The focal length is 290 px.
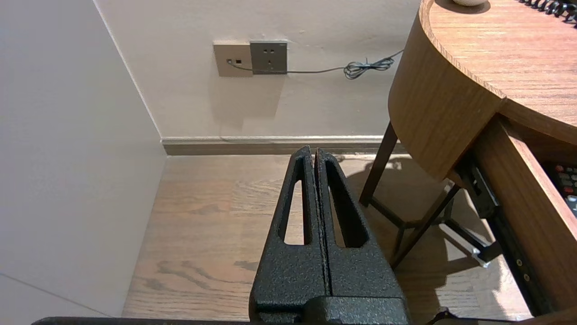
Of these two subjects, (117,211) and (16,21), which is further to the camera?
(117,211)

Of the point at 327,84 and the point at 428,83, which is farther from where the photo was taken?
the point at 327,84

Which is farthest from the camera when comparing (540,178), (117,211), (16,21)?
(117,211)

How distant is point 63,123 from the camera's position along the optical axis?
465 millimetres

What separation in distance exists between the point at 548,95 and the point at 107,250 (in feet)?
2.369

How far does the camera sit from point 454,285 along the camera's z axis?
0.682 metres

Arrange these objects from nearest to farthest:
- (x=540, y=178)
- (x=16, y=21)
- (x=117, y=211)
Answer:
(x=540, y=178)
(x=16, y=21)
(x=117, y=211)

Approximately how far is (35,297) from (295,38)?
2.054 ft

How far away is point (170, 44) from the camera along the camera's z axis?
0.626 meters

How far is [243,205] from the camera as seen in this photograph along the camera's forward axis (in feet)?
2.619

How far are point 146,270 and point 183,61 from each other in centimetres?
48.6

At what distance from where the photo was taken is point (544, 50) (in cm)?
34.4

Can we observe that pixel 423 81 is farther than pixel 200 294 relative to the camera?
No

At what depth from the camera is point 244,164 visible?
882 mm

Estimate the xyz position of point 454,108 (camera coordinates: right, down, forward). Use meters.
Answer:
(0.186, -0.068, 0.328)

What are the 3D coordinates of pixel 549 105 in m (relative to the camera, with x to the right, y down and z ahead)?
(0.259, -0.064, 0.289)

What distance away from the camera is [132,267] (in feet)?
2.202

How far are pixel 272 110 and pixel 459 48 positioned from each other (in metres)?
0.510

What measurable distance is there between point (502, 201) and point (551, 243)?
5.9 centimetres

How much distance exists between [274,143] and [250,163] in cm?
9.4

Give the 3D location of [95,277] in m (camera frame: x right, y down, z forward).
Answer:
(-0.355, 0.199, 0.540)

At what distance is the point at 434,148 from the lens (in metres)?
0.378

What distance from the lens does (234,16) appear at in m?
0.586
